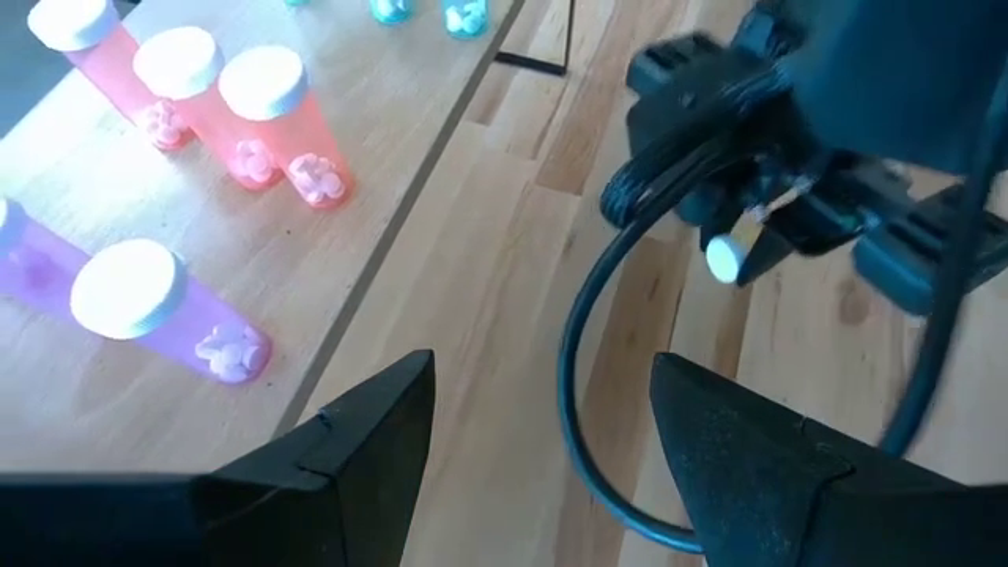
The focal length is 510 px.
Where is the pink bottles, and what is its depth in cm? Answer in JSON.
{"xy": [237, 109], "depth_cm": 16.1}
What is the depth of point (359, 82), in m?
0.24
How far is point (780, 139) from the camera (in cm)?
16.8
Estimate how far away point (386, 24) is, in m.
0.26
